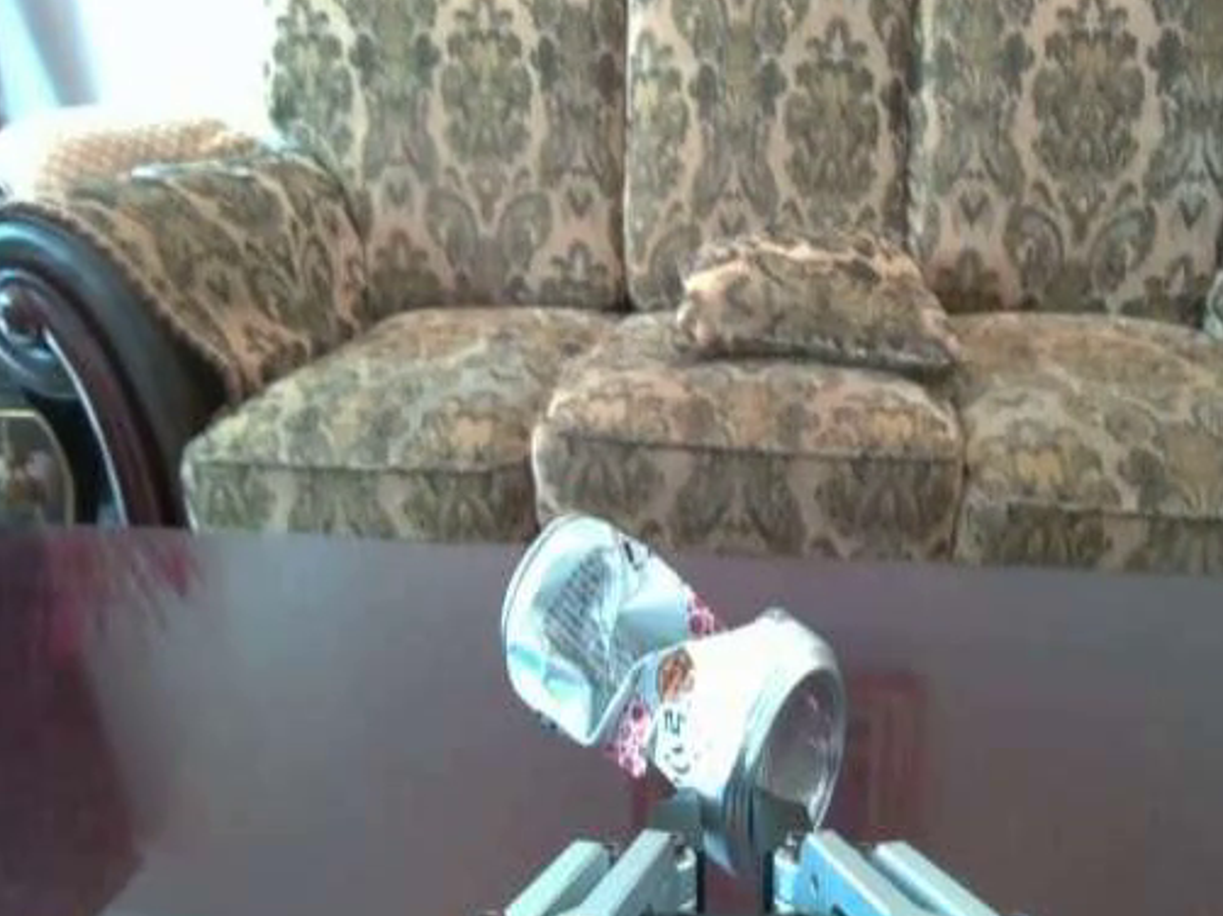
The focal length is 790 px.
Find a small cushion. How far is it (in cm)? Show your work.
Pixel: (822, 303)
Edge pixels: (684, 286), (941, 308)
Apparent span = sqrt((941 - 684)^2 + (308 - 286)^2) = 258 px
Real span ≈ 37.9 cm
Depth = focal length * real span / apparent span = 790 * 37.9 / 258 = 116.1 cm
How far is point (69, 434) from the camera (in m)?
1.265
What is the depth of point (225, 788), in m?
0.477
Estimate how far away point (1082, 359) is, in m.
1.220
